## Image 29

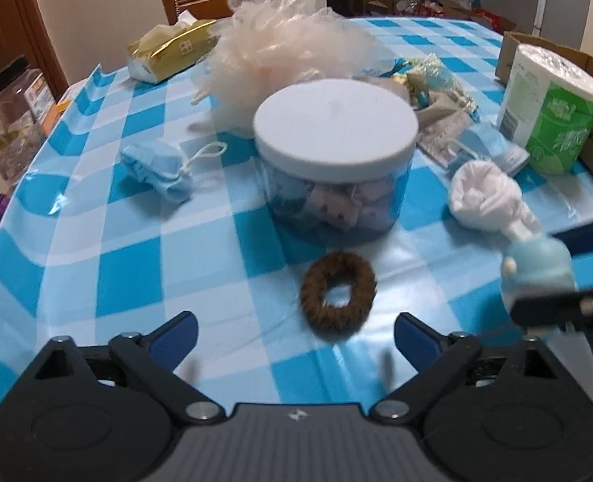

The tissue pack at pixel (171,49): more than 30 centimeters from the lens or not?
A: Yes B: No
A
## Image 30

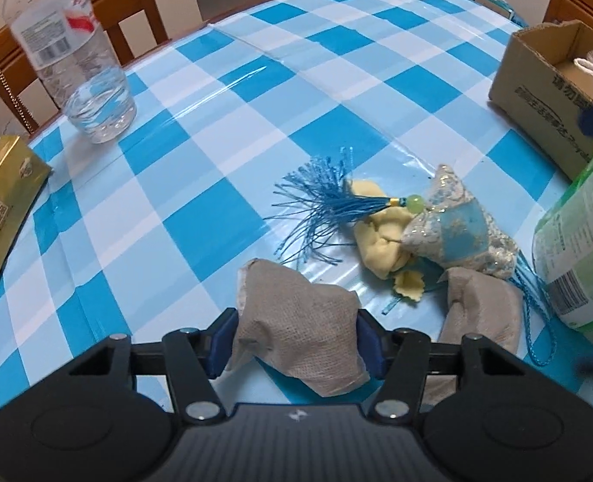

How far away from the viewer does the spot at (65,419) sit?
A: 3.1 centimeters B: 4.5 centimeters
B
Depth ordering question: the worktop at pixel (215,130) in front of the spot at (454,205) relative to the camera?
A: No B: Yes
A
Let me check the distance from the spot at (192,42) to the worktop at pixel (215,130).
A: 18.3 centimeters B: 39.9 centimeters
A
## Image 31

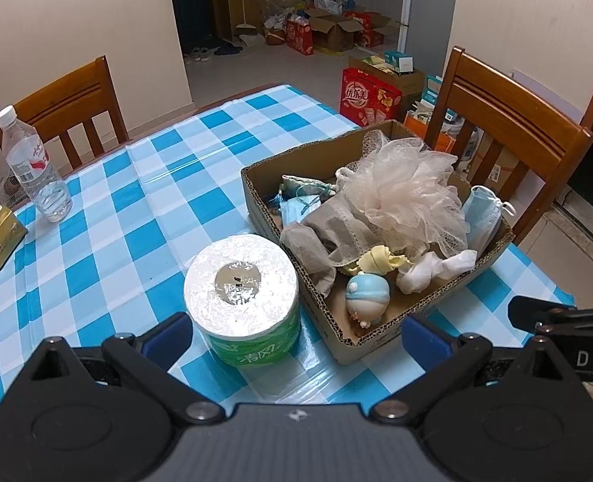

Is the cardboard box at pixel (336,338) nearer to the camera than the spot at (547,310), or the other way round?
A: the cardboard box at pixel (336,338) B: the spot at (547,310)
B
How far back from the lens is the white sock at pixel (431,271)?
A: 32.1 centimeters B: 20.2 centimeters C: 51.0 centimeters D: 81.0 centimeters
A
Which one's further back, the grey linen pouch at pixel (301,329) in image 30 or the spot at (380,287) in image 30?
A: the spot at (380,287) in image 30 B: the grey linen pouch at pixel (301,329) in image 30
A
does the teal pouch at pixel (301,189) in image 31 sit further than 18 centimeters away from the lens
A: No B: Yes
B
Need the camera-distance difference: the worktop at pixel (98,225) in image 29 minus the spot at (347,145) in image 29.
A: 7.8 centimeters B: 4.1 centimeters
A
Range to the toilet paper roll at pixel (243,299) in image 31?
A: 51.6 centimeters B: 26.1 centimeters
B
